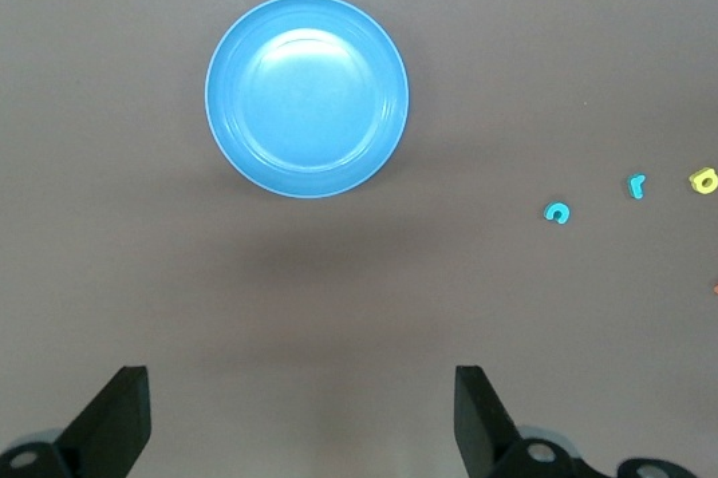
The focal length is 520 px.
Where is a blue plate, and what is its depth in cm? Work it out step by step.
Position in the image: (307, 95)
Endpoints: (205, 96), (407, 96)
Span in the image = 407 − 205 = 202 px
Physical span ≈ 19.7 cm
Depth = focal length × physical span / span in the image = 520 × 19.7 / 202 = 50.7 cm
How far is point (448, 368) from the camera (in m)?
0.604
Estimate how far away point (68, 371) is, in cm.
59.3
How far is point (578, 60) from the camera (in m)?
0.525
